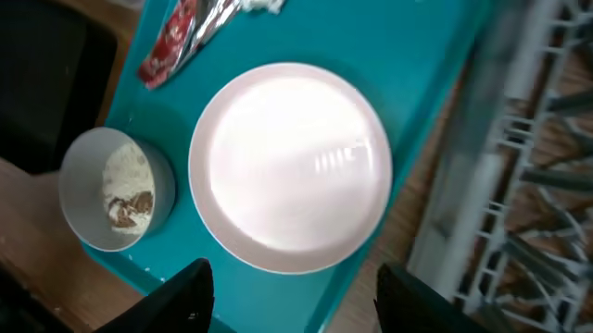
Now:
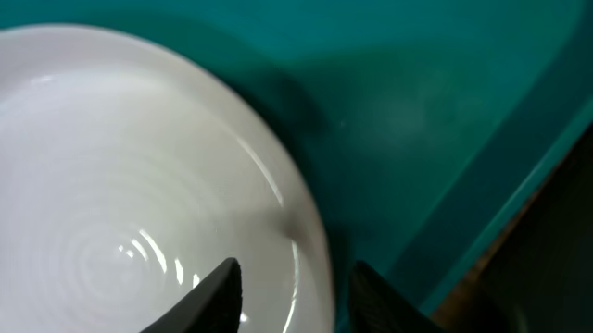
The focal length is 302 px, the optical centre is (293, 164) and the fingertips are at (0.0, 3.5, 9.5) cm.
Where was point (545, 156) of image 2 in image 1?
[451, 72]
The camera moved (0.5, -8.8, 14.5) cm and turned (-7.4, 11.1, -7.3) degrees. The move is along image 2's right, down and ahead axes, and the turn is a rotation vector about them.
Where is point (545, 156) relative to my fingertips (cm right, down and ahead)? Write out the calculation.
In image 1: (451, 72)
Lens distortion: small
Without the rotation = (451, 72) rotated by (7.4, -11.1, 7.3) degrees = (400, 54)
Shift in x = 400 - 545 = -145 px
Pixels from centre = 400 - 293 = 107 px
Depth = (focal length × move right - pixels from centre × move ahead) / shift = (302 × 0.5 - 107 × 14.5) / (-145) = (151 - 1551.5) / (-145) = -1400.5 / (-145) = 9.7 cm
Right of the camera = (x - centre x) × depth / focal length = (545 - 293) × 9.7 / 302 = 8.1 cm
Down from the camera = (y - centre y) × depth / focal length = (156 - 164) × 9.7 / 302 = -0.3 cm
From the fingertips = (right, down, depth) - fingertips = (8.1, -0.3, 9.7) - (0.0, 3.5, 9.5) = (8.1, -3.8, 0.2) cm
Would closing now pinch that exact spot? no
